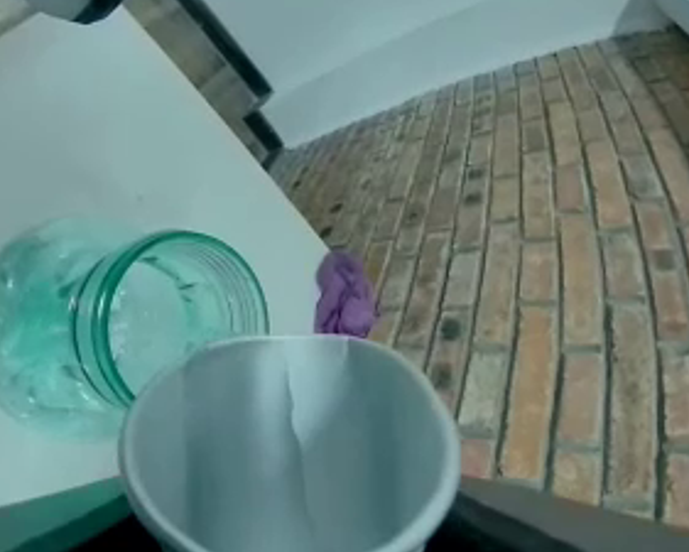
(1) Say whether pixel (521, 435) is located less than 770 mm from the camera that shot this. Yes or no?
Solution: Yes.
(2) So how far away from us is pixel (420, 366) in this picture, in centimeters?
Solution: It's about 52.4 cm away.
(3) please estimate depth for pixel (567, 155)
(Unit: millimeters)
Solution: Roughly 649 mm.
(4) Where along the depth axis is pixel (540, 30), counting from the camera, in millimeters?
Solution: About 916 mm.
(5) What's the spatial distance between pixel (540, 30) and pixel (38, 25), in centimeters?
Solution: My estimate is 117.9 cm.
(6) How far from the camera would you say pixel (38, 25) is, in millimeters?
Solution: I'd estimate 243 mm.
